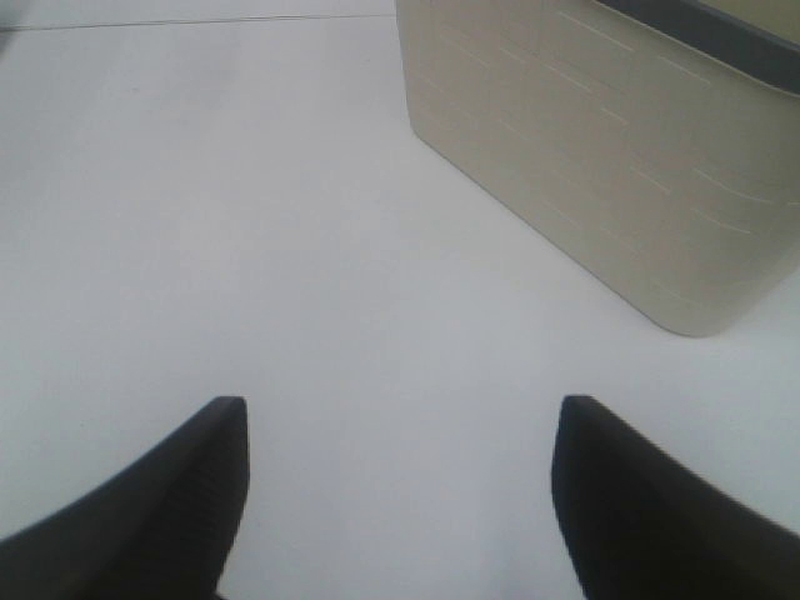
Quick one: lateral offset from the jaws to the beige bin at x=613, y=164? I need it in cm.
Right by 13 cm
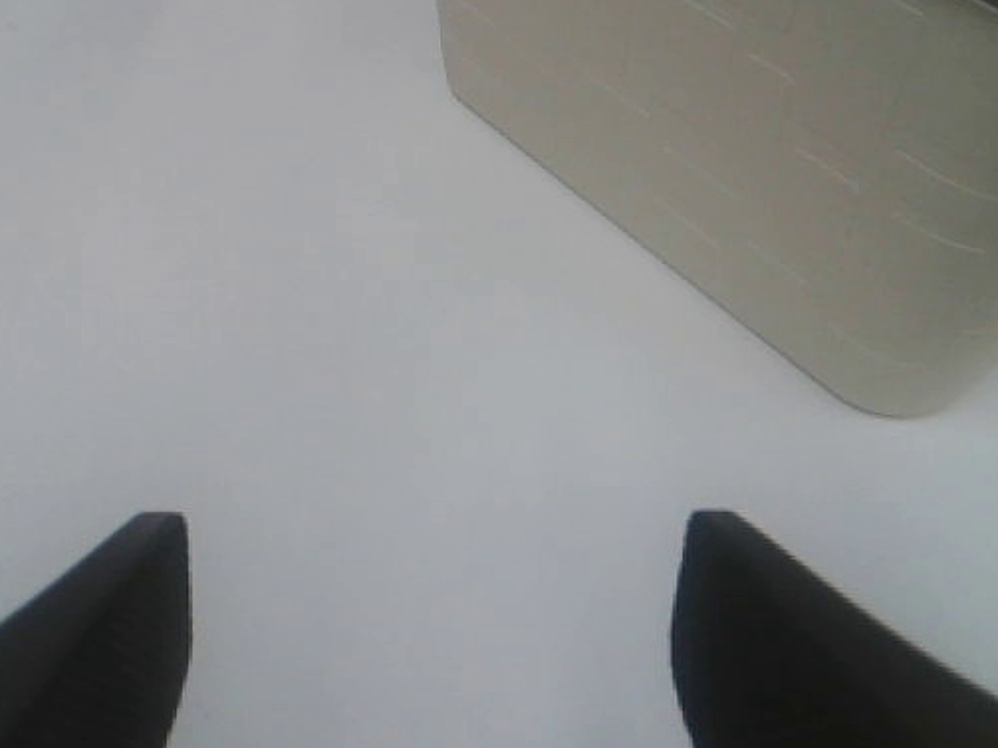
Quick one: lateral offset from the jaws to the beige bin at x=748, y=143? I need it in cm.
Right by 12 cm
